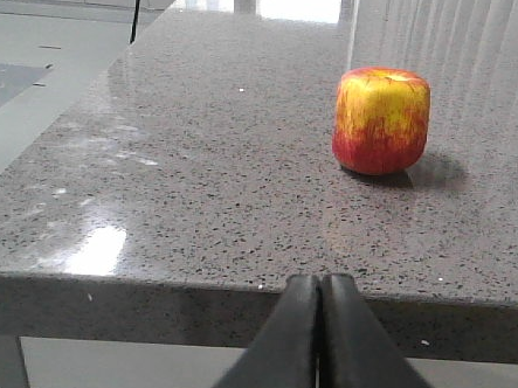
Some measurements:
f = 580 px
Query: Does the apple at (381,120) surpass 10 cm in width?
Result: no
